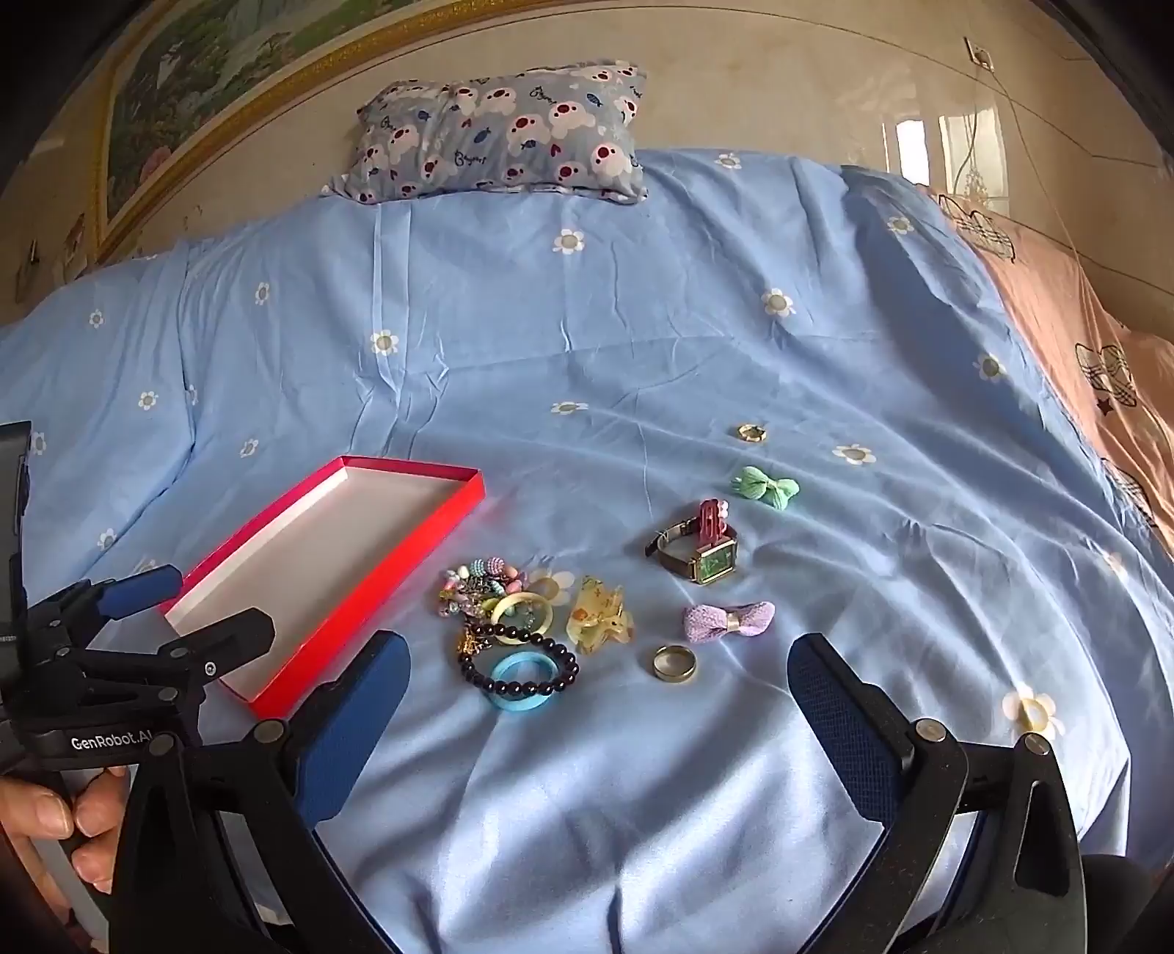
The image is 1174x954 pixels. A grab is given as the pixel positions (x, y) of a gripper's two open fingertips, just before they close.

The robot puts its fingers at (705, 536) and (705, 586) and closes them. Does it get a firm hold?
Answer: Yes

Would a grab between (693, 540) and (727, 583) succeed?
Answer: Yes

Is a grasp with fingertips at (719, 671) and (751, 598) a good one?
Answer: Yes

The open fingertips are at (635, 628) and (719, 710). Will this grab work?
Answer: No

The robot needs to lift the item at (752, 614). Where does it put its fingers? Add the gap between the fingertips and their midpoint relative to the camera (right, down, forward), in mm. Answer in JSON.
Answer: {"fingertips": [[701, 597], [754, 665]], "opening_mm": 56, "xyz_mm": [71, 68, 233]}

